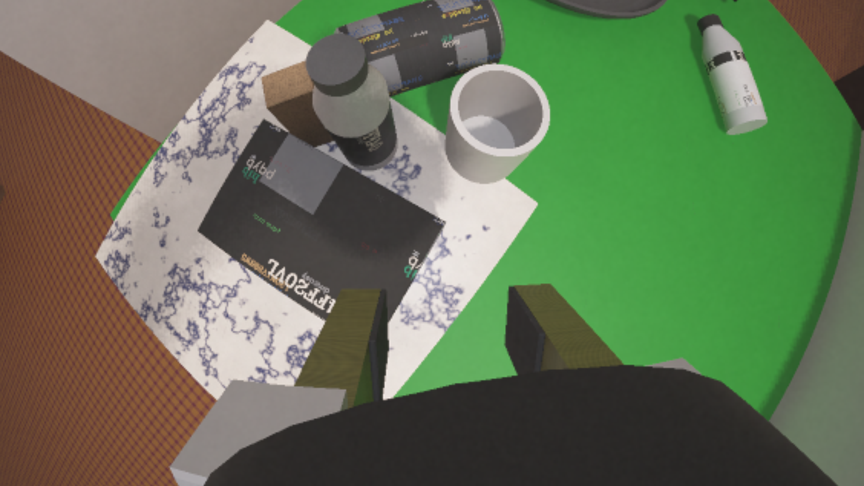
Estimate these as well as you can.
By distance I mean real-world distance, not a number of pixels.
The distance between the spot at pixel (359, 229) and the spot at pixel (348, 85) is 10.4 cm.
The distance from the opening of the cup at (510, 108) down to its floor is 7.5 cm.
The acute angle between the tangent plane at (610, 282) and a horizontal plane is 0 degrees.
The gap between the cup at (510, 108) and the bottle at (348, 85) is 3.7 cm.
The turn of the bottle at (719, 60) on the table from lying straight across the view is 84 degrees.
